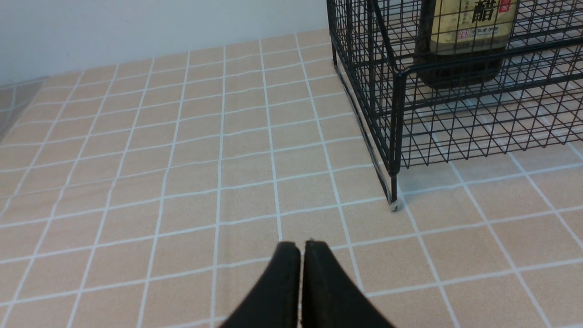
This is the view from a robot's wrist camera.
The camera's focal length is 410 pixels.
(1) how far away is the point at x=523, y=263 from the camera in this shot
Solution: ~26.0 cm
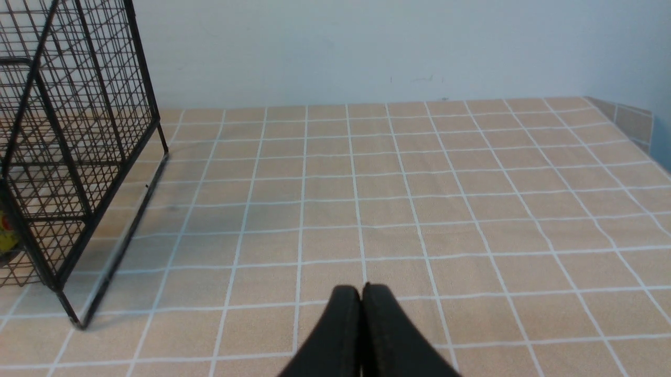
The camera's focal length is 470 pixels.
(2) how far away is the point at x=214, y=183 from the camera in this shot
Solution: ~45.7 cm
